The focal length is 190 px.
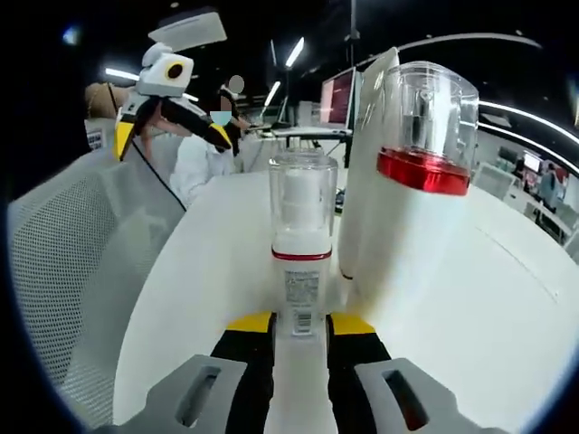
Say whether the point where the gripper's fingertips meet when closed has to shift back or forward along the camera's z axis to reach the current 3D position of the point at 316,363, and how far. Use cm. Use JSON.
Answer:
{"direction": "back", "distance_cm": 2.1}

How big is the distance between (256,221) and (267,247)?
0.238ft

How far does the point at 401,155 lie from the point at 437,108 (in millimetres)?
26

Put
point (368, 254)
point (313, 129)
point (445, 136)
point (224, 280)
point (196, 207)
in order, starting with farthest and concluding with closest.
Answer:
point (313, 129)
point (196, 207)
point (224, 280)
point (368, 254)
point (445, 136)

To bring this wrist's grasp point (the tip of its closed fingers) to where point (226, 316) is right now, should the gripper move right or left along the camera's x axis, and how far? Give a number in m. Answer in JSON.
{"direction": "left", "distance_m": 0.074}

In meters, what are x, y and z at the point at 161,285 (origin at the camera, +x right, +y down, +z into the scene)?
(-0.150, 0.065, 0.156)

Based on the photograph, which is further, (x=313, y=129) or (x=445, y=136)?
(x=313, y=129)

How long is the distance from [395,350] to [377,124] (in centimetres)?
15.5

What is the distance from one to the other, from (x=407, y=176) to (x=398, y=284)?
1.92 inches

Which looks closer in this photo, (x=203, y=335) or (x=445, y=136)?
(x=445, y=136)

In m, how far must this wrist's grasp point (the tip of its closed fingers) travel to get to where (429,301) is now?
0.12

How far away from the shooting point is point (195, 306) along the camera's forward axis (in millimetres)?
141

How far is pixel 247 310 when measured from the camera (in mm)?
146

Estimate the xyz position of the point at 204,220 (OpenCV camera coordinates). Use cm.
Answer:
(-15.9, -0.8, 28.8)

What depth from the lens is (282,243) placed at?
7.9 centimetres

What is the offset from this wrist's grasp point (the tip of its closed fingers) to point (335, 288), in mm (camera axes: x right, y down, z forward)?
(20, 4, 41)

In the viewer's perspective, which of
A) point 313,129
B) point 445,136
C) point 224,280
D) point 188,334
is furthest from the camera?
point 313,129

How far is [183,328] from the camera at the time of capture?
0.12m

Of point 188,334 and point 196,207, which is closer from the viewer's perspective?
point 188,334

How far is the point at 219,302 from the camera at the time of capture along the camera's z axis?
150 mm

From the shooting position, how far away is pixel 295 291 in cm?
8.9

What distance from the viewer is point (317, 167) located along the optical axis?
0.222ft

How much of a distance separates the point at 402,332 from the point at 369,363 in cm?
9.6

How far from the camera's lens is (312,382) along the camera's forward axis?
0.305 ft

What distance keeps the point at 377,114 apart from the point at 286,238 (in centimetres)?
8.2

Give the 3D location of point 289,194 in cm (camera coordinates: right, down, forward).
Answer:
(-0.4, -1.1, 7.2)

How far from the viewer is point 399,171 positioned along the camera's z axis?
63mm
